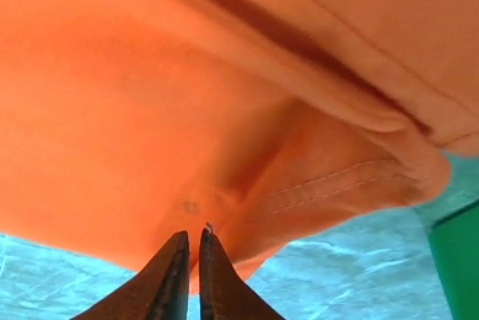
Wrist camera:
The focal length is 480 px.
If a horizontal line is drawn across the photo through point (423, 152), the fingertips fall below it.
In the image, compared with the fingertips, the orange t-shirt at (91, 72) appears higher.
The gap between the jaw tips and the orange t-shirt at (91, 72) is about 59 mm.
